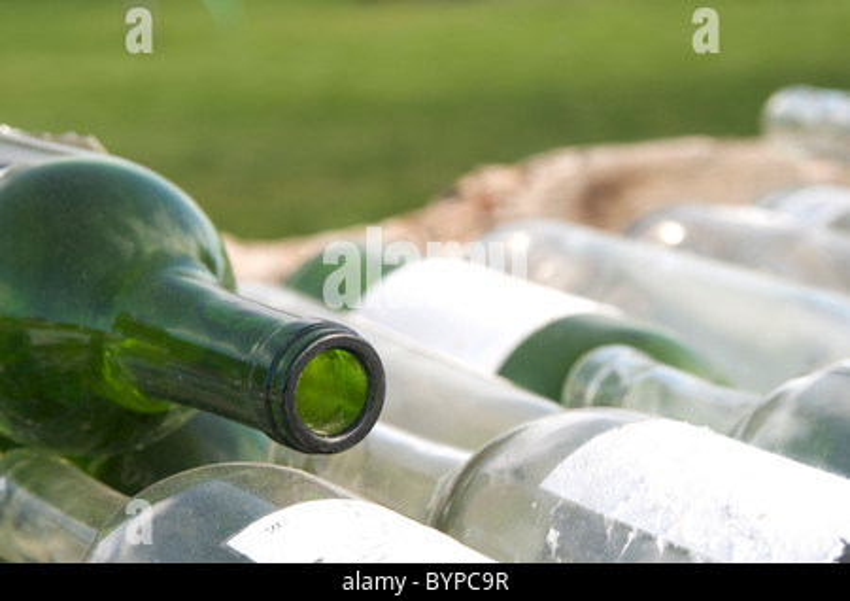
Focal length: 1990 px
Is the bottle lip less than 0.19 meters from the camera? No
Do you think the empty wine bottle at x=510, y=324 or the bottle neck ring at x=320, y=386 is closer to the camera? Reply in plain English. In this photo, of the empty wine bottle at x=510, y=324 and the bottle neck ring at x=320, y=386, the one closer to the camera is the bottle neck ring.
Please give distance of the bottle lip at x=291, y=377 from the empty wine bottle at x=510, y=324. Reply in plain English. Between the bottle lip at x=291, y=377 and the empty wine bottle at x=510, y=324, the distance is 0.250 meters.
